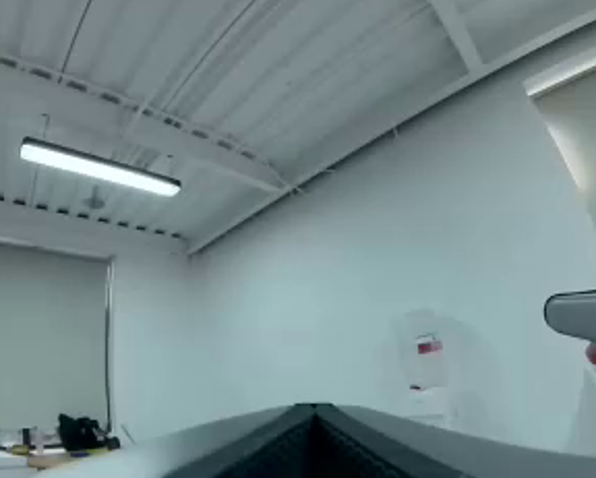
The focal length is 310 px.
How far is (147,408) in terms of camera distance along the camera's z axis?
303.5 cm

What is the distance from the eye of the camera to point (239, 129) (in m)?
2.306

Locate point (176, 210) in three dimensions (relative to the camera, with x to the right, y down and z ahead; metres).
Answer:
(-1.326, -0.320, 3.314)

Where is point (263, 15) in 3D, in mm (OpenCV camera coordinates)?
(-193, -1205, 1483)

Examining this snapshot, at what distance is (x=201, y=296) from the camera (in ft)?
12.333

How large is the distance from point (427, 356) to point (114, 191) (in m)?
3.006

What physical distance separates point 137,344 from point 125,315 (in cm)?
35.5

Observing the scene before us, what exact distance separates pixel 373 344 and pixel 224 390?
6.297ft

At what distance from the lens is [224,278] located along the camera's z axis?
348.3cm

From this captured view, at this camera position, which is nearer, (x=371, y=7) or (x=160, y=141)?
(x=371, y=7)

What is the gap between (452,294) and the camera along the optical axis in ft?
5.898

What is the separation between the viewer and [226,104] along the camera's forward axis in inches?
81.06

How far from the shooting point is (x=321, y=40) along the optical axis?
165.9 cm

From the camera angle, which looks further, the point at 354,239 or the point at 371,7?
the point at 354,239

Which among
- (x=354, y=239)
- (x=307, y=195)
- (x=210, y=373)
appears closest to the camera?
(x=354, y=239)

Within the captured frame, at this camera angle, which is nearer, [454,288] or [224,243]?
[454,288]

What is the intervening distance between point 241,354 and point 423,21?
3.178m

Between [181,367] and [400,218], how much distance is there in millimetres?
3013

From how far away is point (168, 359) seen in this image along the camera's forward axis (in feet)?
11.156

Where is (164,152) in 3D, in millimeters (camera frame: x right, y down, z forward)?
(-959, -626, 2125)

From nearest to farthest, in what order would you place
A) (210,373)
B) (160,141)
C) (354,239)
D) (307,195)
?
1. (160,141)
2. (354,239)
3. (307,195)
4. (210,373)

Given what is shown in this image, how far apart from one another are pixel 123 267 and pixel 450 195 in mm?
3416

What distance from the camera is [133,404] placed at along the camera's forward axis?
295.6 cm
